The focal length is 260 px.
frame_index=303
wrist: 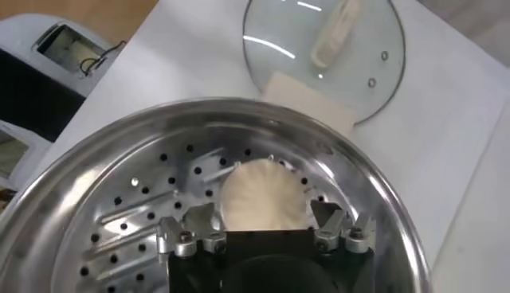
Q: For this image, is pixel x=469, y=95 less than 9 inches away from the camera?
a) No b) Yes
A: a
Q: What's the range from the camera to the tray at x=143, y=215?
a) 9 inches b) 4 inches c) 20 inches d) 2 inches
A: a
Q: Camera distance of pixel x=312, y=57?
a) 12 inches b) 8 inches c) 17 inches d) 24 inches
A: c
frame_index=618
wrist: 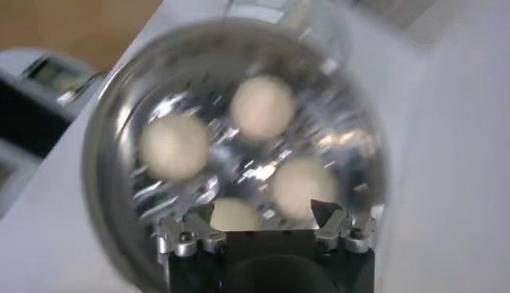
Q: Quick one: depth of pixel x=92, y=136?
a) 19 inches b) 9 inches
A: b
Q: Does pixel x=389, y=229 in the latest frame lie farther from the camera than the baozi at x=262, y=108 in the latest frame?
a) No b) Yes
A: b
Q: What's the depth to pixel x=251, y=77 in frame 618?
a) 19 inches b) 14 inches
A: b
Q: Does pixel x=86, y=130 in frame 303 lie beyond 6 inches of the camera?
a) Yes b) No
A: a
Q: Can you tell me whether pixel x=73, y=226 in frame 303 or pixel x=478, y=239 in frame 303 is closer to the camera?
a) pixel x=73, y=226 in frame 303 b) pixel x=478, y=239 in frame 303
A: a
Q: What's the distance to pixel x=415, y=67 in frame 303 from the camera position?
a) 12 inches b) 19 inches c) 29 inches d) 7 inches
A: b
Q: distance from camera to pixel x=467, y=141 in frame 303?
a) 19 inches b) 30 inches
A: a
